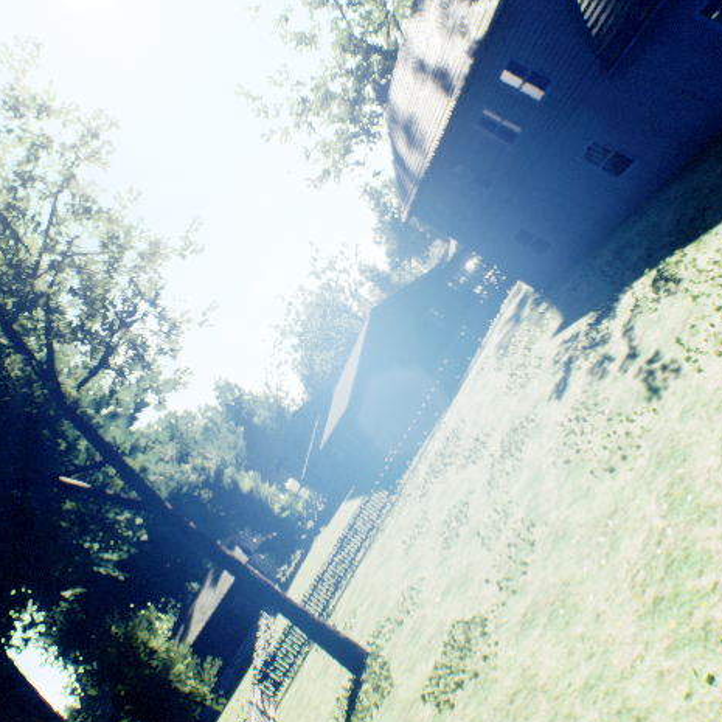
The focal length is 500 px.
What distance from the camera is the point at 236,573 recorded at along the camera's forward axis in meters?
14.4

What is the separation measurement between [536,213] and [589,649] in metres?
15.9

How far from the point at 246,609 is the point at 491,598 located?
158 feet

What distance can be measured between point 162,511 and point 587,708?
11.6m

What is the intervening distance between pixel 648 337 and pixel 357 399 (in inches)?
972

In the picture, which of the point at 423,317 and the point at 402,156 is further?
the point at 423,317

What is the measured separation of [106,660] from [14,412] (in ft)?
43.8

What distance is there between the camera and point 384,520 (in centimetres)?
2410

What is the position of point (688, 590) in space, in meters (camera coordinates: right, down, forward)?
(3.55, 2.47, 5.88)

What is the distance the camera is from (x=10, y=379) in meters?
12.6

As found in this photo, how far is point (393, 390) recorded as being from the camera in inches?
1291

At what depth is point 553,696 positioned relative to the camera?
6.88m

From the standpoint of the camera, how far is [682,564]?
6.17m

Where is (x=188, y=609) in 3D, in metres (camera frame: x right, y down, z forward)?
(-15.34, 21.70, 45.21)

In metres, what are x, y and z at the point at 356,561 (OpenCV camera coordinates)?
(-0.29, 9.33, 24.46)

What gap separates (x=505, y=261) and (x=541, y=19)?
10226 millimetres

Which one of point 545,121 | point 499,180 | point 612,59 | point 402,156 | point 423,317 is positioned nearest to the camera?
point 612,59

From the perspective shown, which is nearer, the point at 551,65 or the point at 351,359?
the point at 551,65

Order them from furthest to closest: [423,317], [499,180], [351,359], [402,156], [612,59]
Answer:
[351,359]
[423,317]
[402,156]
[499,180]
[612,59]

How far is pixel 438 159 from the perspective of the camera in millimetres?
19382

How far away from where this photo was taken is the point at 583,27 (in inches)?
542

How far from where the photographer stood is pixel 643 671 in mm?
5826

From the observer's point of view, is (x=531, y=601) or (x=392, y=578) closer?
(x=531, y=601)
